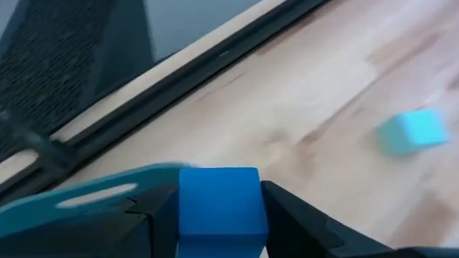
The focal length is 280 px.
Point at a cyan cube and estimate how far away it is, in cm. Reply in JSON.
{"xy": [409, 131], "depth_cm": 22.6}
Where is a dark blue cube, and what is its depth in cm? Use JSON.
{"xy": [219, 216], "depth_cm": 9.5}
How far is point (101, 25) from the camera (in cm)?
61.0
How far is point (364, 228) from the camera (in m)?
0.228
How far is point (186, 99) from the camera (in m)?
0.263
